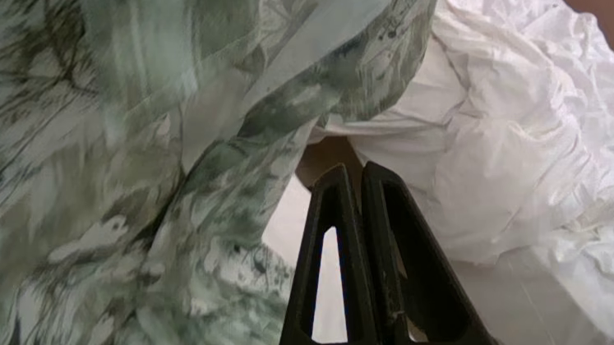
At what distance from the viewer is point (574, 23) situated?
4.689ft

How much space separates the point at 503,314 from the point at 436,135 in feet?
1.38

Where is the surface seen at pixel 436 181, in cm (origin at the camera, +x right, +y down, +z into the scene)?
(26.9, 2.1, 111.5)

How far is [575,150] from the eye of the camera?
1.12 m

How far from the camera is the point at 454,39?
1181 mm

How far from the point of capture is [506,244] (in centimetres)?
107.1

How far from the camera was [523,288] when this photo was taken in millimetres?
1100

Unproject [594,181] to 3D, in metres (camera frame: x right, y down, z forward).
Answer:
(0.598, 0.020, 1.102)

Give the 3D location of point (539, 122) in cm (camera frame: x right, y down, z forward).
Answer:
(46.9, -10.0, 108.2)

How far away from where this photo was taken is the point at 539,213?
1043 millimetres

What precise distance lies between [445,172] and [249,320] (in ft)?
2.05

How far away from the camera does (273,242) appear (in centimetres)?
71.9

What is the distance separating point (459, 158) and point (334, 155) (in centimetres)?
57.1

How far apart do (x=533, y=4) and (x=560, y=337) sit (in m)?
0.88

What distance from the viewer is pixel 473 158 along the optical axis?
106.3 cm

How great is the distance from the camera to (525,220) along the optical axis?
1045 mm
